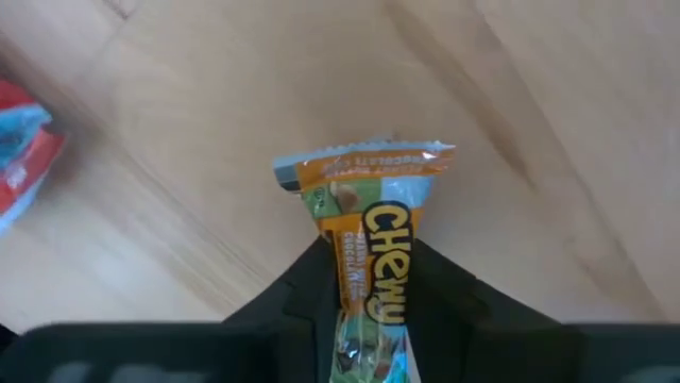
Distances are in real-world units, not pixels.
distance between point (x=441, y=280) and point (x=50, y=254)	13.3 cm.
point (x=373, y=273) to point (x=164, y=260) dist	7.6 cm.
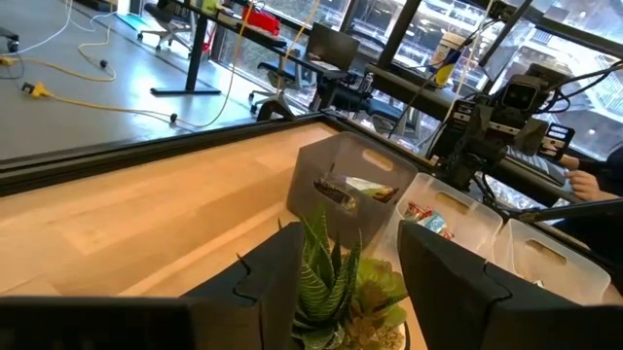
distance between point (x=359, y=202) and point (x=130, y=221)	24.4 cm.
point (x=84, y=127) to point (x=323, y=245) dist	241.7 cm.
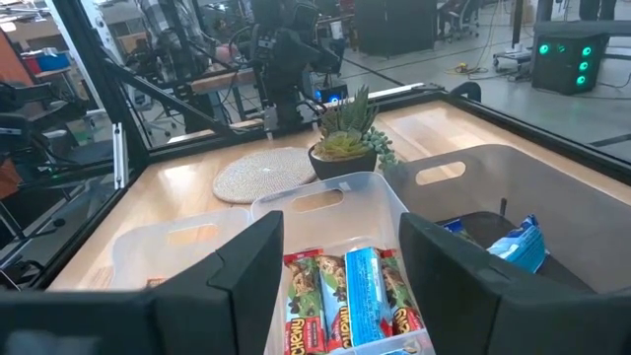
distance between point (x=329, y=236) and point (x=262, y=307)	29.1 cm.
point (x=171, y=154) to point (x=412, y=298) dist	66.3 cm.
